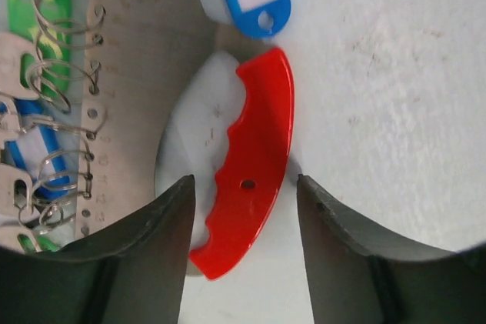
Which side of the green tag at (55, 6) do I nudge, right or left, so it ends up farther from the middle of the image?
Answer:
right
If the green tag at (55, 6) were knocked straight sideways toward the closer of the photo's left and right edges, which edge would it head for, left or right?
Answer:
left
